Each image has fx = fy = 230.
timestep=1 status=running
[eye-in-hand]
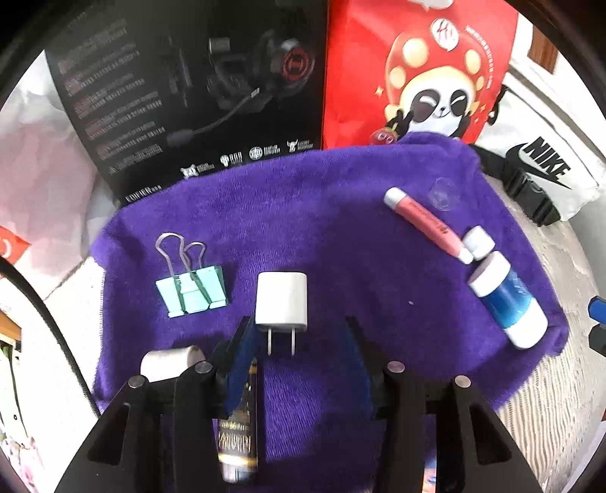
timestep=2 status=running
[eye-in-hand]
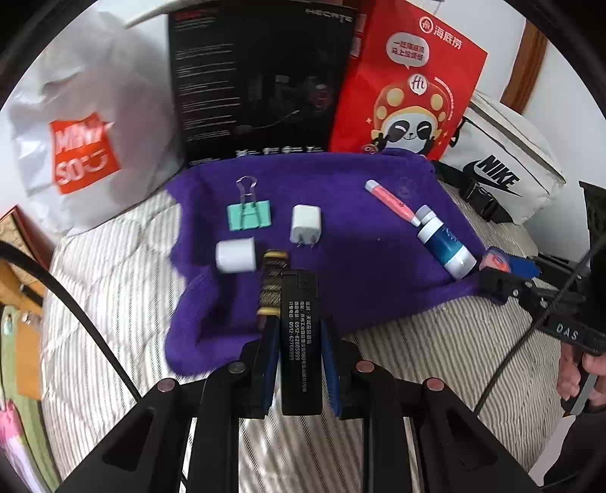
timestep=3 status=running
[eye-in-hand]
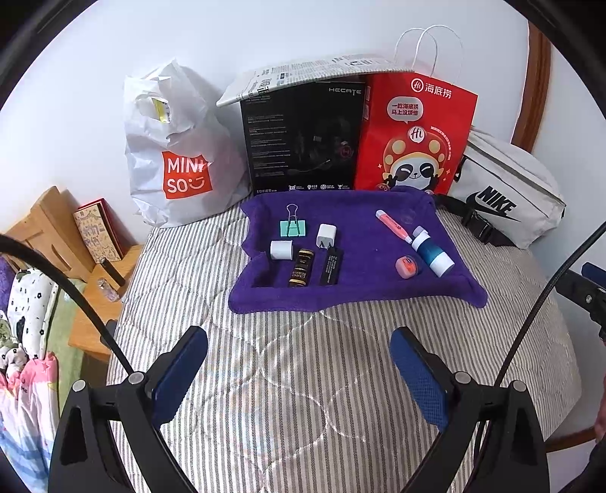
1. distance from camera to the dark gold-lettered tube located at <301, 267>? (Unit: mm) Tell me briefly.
335mm.
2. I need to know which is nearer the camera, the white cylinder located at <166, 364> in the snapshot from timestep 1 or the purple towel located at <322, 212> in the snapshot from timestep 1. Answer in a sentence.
The white cylinder is the nearer one.
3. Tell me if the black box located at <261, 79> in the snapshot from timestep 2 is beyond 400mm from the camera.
no
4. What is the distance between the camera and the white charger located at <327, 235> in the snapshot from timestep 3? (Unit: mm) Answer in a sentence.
It's roughly 354mm from the lens.
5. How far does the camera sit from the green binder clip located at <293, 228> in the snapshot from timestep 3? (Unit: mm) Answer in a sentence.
It's about 382mm away.
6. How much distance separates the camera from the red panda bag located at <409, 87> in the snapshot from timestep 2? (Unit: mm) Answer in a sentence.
It's roughly 223mm from the lens.
